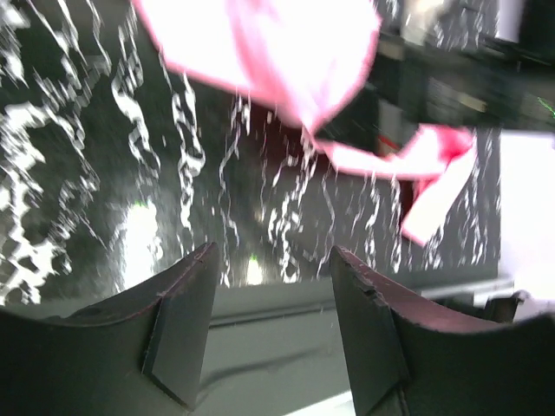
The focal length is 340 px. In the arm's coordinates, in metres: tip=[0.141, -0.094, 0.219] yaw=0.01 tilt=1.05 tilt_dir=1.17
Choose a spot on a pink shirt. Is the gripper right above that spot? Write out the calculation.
Pink shirt: pixel (259, 43)
Going straight down, the gripper lands at: (150, 239)
Error right in the image ≈ 0.112 m
Error up in the image ≈ 0.226 m
Image right, in the arm's axes = (cos(yaw), sin(yaw)) = (cos(0.01), sin(0.01)) = (1.000, 0.010)
Image up, in the arm's axes = (-sin(yaw), cos(yaw)) = (-0.010, 1.000)
Move = error right × image right + error up × image up = 0.112 × (1.000, 0.010) + 0.226 × (-0.010, 1.000) = (0.110, 0.227) m
Goal = tip + move = (0.141, -0.094) + (0.110, 0.227) = (0.251, 0.133) m
Distance to move = √(0.110² + 0.227²) = 0.252 m
Lined up (within 0.02 m)? 0.252 ≥ 0.02, so no
